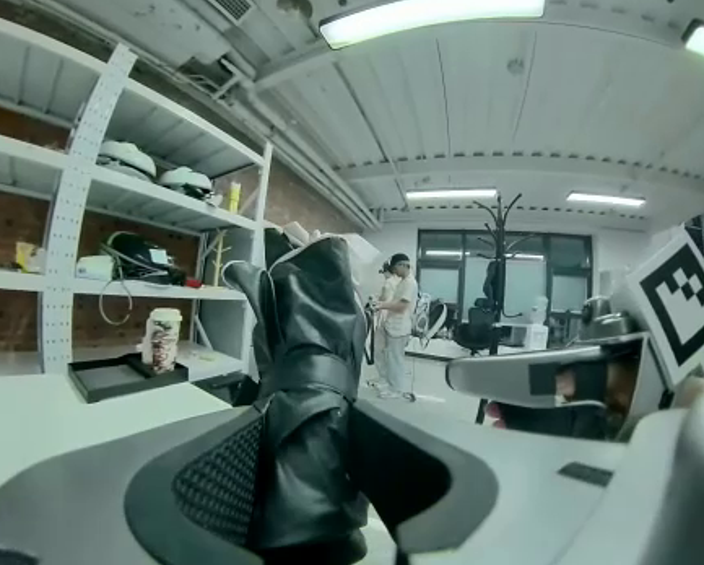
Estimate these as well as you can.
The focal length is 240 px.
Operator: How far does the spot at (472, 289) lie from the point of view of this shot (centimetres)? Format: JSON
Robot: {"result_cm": 429}
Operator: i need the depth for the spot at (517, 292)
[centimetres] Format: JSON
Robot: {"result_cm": 396}
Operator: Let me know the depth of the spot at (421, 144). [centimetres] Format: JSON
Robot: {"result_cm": 270}
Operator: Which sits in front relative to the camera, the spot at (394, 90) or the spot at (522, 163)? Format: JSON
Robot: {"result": "spot at (394, 90)"}
